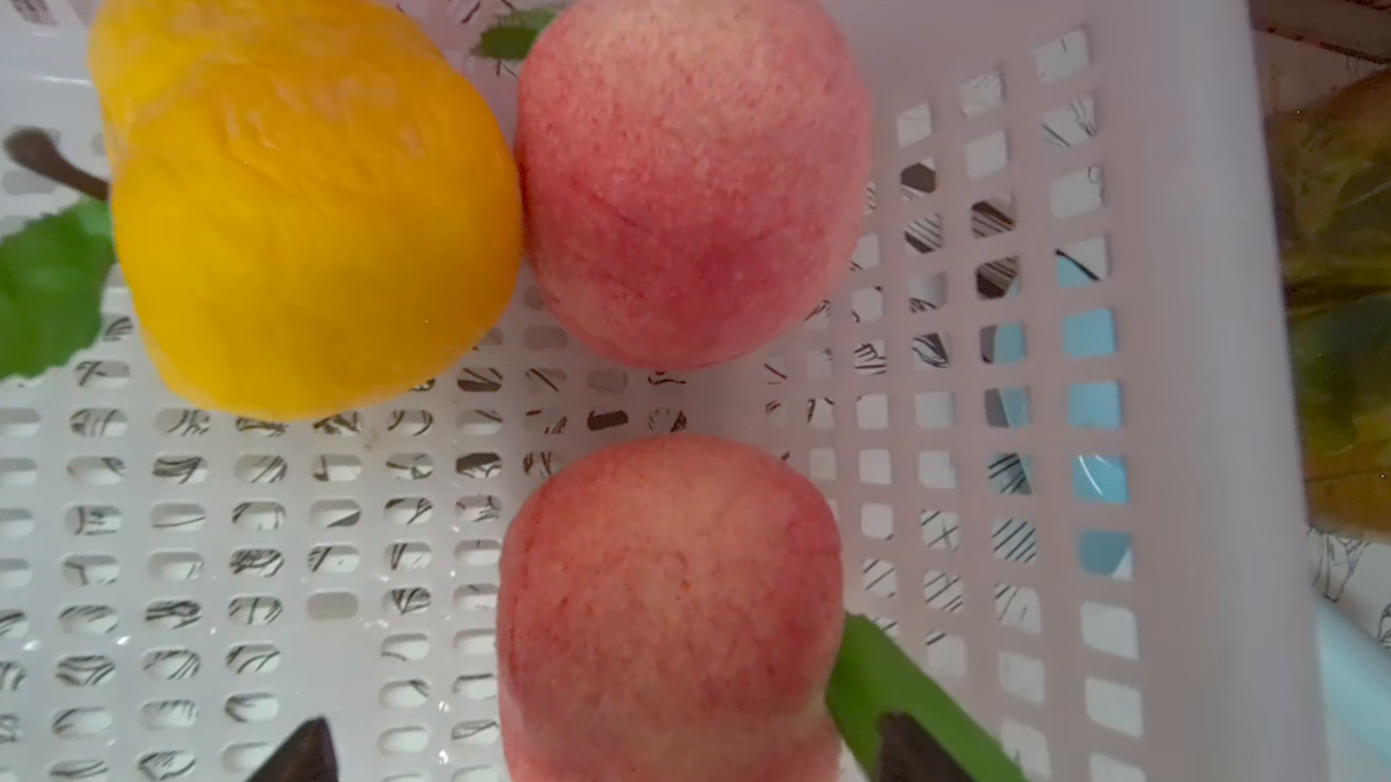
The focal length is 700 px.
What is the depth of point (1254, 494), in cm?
10.0
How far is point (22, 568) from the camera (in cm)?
14.6
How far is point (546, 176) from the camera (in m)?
0.120
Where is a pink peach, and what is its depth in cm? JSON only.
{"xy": [666, 668], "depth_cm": 10.4}
